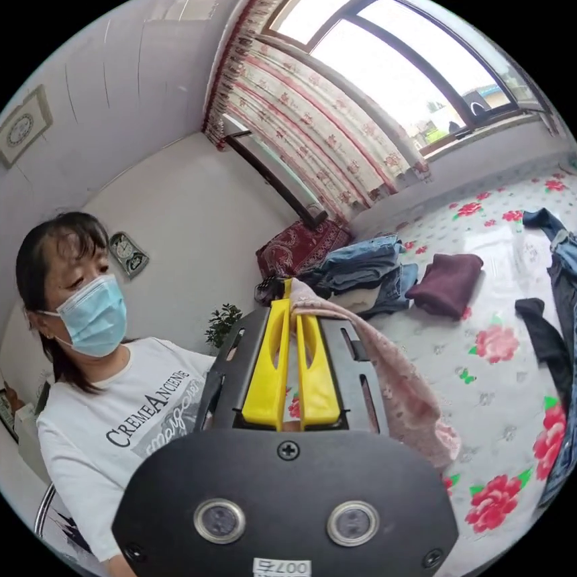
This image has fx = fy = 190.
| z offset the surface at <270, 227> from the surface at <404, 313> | 1.65 metres |
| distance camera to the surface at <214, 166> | 2.11 metres |
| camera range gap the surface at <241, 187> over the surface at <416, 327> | 1.64 metres |
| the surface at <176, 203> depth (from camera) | 1.85 metres |
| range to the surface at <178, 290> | 1.77 metres |
